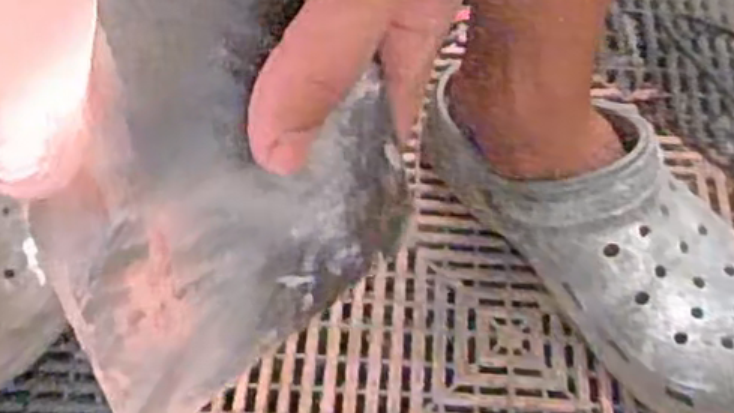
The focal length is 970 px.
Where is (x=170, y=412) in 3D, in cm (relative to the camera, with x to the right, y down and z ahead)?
(-5.4, 5.6, 26.9)

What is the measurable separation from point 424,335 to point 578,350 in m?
0.093

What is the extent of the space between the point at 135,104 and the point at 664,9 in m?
0.616

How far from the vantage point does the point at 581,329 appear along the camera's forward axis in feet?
1.887

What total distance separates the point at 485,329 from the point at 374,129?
35.9 cm

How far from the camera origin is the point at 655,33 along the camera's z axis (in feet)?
2.442

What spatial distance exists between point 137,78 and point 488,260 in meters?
0.435

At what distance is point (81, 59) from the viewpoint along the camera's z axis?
213 millimetres

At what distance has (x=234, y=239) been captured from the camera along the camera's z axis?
0.257 m

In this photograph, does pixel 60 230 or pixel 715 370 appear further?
pixel 715 370

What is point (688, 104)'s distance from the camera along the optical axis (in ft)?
2.311

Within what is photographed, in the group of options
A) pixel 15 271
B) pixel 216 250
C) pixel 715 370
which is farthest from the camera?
pixel 15 271

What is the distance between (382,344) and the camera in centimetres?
59.9

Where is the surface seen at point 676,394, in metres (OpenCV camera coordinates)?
(0.167, 0.101, 0.532)

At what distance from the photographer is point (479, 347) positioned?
23.58 inches

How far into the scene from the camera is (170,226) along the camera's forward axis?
0.245m

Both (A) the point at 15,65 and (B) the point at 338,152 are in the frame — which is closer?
(A) the point at 15,65

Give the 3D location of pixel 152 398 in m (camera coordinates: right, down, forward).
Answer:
(-0.058, 0.051, 0.264)

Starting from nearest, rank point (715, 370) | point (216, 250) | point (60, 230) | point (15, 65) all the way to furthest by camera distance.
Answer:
point (15, 65), point (60, 230), point (216, 250), point (715, 370)

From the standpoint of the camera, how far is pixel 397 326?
0.606 m

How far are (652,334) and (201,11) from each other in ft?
1.274
